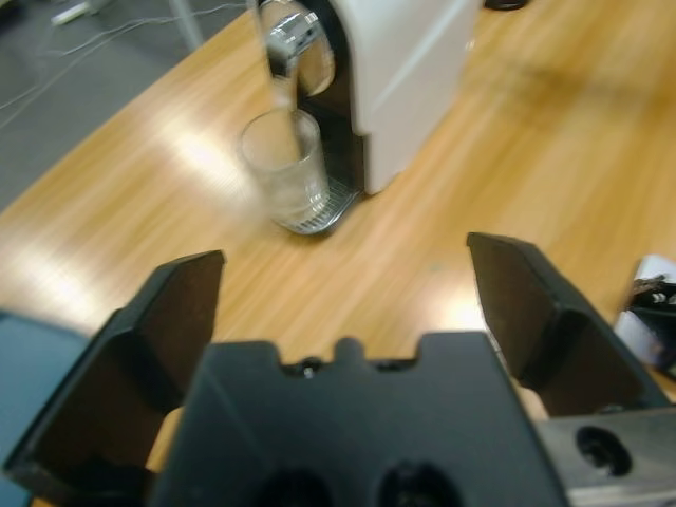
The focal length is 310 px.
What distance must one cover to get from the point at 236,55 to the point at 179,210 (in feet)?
0.97

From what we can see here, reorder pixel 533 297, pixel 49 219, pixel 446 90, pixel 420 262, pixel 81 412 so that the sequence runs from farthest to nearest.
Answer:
pixel 49 219
pixel 446 90
pixel 420 262
pixel 533 297
pixel 81 412

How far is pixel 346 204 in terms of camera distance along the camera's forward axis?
13.61 inches

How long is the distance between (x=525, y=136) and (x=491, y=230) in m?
0.15

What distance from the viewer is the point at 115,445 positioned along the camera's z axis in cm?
6.8

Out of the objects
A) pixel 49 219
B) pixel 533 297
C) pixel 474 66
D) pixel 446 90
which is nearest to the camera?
pixel 533 297

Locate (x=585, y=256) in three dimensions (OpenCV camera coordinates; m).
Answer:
(0.250, -0.018, 0.325)

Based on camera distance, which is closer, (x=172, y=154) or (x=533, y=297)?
(x=533, y=297)

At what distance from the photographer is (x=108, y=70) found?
180.2 cm

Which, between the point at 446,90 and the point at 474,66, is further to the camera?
the point at 474,66

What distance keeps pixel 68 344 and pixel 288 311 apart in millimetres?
238

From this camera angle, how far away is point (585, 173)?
363mm

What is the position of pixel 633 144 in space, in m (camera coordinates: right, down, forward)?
(0.350, -0.158, 0.373)

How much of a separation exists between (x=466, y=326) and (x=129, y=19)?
2867 millimetres

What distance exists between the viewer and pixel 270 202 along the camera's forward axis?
310 millimetres

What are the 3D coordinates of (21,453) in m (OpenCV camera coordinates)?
(-0.054, 0.030, 0.050)

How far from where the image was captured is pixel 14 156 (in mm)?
1596

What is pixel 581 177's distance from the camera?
36.1 centimetres

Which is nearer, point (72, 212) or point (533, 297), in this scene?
point (533, 297)

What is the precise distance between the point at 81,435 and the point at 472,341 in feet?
0.25

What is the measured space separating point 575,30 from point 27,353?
0.84 meters

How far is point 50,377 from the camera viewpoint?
0.32 metres

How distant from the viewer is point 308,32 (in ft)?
0.67
